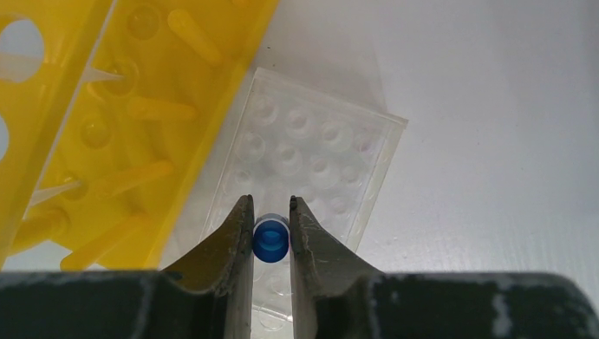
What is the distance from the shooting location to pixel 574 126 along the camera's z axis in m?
0.213

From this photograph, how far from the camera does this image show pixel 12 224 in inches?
4.95

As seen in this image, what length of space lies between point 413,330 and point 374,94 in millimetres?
188

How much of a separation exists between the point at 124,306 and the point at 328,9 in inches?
7.89

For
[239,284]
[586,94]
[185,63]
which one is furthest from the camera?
[586,94]

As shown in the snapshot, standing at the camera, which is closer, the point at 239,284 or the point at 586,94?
the point at 239,284

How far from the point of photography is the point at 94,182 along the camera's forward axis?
0.196 metres

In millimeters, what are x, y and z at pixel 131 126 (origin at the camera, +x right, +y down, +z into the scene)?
(-90, -23, 194)

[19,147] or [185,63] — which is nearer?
[19,147]

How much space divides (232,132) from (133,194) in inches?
2.53

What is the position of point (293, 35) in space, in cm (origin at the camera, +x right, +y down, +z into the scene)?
(-0.4, -7.4, 20.4)

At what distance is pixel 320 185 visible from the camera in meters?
0.212

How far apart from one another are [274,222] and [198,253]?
4.0cm

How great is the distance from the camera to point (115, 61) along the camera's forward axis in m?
0.190

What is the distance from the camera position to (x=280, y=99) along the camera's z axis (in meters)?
0.206

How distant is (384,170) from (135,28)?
0.155 m

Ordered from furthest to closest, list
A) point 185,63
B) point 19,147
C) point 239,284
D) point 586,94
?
1. point 586,94
2. point 185,63
3. point 19,147
4. point 239,284

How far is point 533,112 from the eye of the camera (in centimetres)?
21.2

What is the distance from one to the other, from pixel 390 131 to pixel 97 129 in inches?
6.32

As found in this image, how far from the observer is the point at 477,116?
21.1 centimetres

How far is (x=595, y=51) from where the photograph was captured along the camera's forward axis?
0.209 m

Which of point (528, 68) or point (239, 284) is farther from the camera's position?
point (528, 68)

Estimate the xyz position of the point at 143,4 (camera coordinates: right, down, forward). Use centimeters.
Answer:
(-8.1, -8.6, 18.6)
